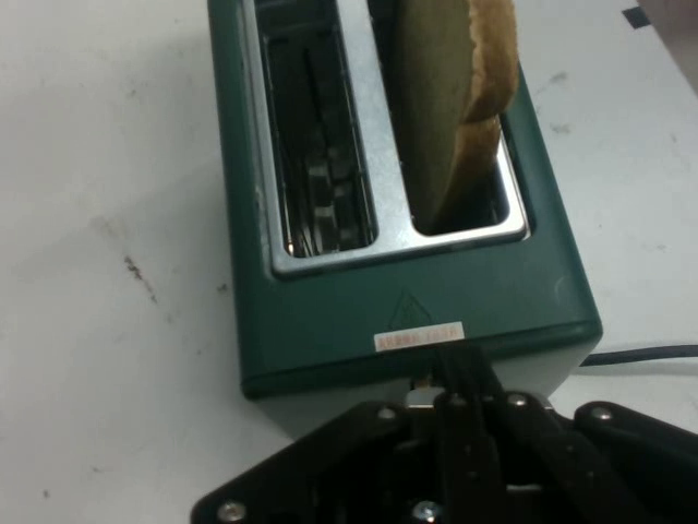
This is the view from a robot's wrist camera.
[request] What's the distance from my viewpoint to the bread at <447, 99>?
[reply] 25.1 cm from the camera.
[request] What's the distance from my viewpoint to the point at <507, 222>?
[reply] 24.2 cm from the camera.
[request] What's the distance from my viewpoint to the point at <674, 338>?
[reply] 38.3 cm from the camera.
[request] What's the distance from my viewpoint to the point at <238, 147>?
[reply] 26.8 cm from the camera.
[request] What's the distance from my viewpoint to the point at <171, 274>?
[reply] 43.5 cm from the camera.
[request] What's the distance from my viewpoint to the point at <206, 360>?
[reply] 40.7 cm from the camera.
